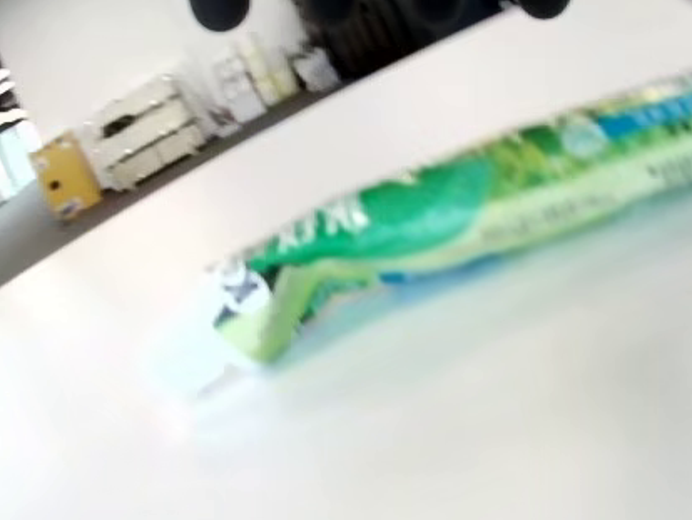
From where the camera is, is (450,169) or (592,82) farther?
(592,82)

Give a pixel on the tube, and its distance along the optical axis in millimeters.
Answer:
(480, 214), 138 millimeters

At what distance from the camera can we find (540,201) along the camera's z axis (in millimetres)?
137

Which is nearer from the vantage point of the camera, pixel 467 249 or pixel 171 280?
pixel 467 249

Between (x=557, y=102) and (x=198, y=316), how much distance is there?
0.543ft

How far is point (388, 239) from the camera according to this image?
5.49 inches

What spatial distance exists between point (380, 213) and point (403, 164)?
0.424 feet

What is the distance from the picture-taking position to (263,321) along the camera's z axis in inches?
5.62

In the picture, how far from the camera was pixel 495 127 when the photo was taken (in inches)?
9.94

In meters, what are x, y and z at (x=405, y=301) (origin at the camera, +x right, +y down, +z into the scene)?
(0.013, 0.009, 0.158)

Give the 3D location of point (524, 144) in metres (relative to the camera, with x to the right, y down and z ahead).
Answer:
(0.036, -0.023, 0.139)

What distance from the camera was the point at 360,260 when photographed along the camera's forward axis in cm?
14.1

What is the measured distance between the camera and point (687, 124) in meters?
0.13

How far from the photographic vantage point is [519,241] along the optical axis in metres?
0.14

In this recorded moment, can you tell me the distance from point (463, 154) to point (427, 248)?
2.1cm

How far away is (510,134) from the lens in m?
0.14
